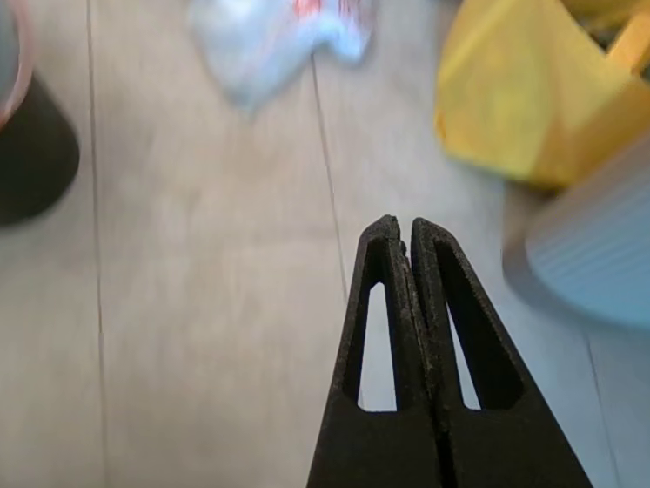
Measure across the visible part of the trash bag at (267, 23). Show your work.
True size ~ 23.9 cm
Edges: (190, 26), (373, 20)
Size in the image = sqrt((373 - 190)**2 + (26 - 20)**2) = 183 px
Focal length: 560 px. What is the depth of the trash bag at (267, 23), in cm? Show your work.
Depth = focal length * true size / size in the image = 560 * 23.9 / 183 = 73.1 cm
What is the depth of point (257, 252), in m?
0.718
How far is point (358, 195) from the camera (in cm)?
74.7
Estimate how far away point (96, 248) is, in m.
0.697
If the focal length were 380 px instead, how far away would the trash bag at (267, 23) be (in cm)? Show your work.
Depth = focal length * true size / size in the image = 380 * 23.9 / 183 = 49.6 cm
